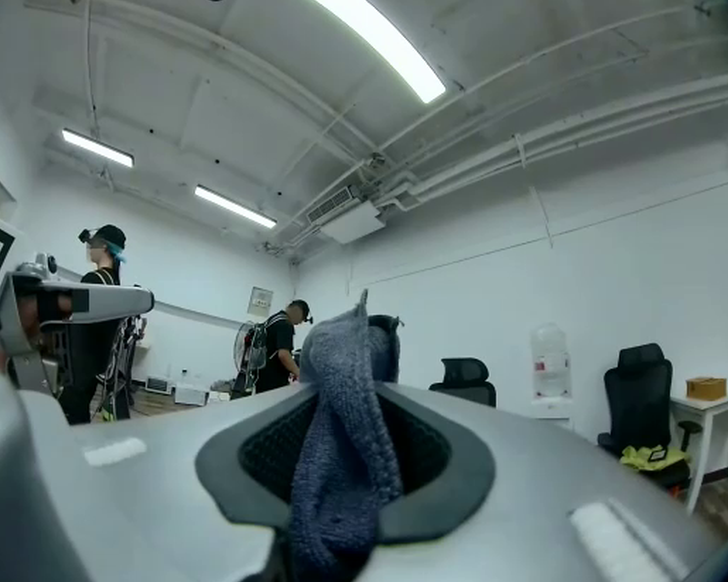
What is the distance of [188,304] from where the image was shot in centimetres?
301.3

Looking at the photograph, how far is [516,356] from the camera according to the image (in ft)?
5.21

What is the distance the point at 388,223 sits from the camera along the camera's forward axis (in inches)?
122.46

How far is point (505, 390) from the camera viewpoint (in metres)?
1.57

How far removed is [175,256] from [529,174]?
5.19 metres

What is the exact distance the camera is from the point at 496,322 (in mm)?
1780

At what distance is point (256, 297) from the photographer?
3981mm

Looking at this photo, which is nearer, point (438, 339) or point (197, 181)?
point (438, 339)

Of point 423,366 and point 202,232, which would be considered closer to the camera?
point 423,366

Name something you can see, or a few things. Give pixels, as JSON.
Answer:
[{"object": "knitted cloth", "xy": [339, 458]}]

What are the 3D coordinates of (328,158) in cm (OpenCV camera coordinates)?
(-44.3, -173.8, 247.0)

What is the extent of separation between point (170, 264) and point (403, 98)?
4249 millimetres

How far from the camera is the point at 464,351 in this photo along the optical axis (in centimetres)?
193.0

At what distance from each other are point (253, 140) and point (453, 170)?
2.40 m

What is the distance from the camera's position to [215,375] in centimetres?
322.5

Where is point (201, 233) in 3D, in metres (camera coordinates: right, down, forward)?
(-3.031, -1.046, 3.242)

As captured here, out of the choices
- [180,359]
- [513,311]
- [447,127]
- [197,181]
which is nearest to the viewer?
[513,311]

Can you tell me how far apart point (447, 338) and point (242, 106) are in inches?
133.26
